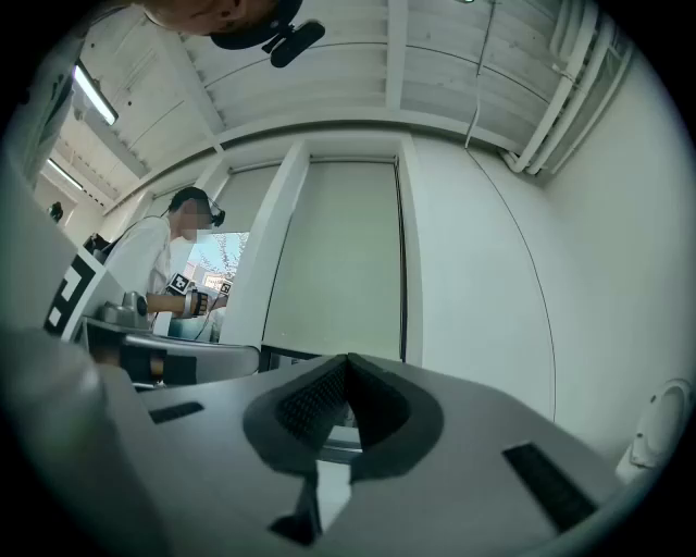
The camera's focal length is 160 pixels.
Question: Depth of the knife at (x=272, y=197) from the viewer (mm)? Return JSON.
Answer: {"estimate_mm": null}

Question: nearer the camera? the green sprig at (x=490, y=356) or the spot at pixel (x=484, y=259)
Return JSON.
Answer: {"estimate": null}

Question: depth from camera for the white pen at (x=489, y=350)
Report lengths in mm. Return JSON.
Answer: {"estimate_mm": null}

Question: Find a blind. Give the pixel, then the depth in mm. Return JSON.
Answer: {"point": [337, 251], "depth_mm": 914}

